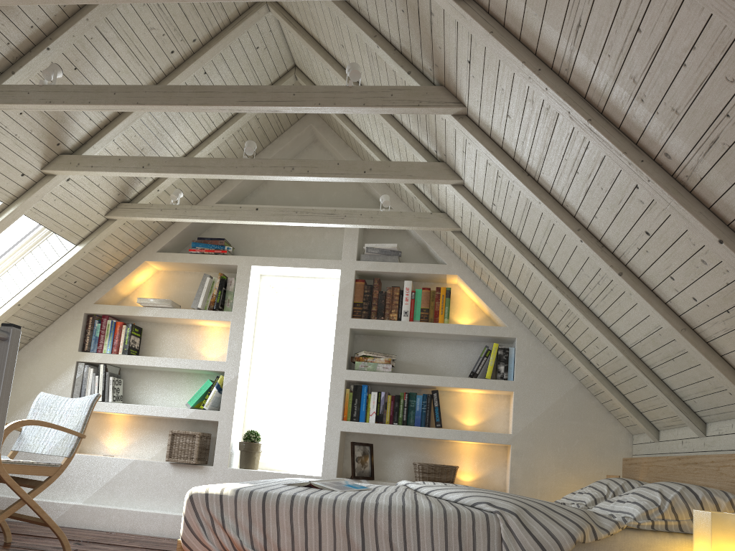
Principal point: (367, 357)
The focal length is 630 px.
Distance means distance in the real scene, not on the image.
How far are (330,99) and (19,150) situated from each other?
164 centimetres

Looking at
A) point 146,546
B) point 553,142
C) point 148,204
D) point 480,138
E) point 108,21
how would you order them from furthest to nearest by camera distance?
point 148,204 → point 146,546 → point 108,21 → point 480,138 → point 553,142

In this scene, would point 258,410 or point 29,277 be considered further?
point 258,410

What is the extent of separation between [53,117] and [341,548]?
96.5 inches

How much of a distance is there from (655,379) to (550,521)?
3.69 feet

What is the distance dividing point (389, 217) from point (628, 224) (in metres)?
1.76

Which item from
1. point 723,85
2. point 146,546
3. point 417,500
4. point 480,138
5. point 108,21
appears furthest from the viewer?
point 146,546

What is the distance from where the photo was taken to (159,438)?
4265 millimetres

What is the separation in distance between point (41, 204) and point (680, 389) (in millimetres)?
3261

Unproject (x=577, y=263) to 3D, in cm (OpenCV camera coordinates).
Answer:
(84, -37, 251)

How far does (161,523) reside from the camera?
3.88 meters

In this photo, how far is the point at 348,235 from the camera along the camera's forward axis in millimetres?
4117

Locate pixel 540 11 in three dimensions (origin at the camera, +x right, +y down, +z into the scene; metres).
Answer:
(0.43, -0.85, 1.56)

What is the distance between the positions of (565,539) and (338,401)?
89.5 inches

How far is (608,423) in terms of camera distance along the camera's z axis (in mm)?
3716

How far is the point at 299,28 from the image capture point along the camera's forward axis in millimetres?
3183

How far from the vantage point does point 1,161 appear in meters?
2.99

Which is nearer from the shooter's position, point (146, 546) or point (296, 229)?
point (146, 546)

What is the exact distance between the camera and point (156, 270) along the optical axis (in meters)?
4.46

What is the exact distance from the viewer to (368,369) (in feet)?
13.0

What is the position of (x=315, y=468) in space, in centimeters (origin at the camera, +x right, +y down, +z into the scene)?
(-34, 72, 410)

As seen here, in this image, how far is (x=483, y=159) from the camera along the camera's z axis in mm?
2524

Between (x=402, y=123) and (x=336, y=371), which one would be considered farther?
(x=336, y=371)
